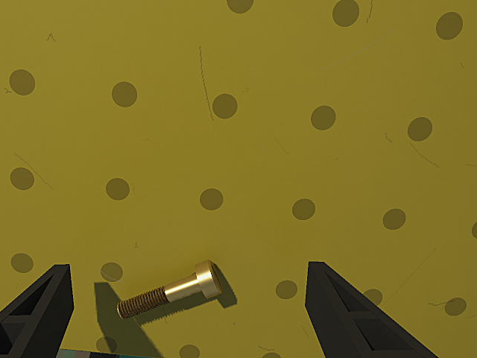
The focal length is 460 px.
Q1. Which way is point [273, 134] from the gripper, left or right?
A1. right

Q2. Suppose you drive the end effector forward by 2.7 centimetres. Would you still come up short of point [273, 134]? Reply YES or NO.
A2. NO

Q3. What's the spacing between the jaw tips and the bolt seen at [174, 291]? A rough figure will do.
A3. 1 centimetre

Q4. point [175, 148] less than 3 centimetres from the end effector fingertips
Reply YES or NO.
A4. NO

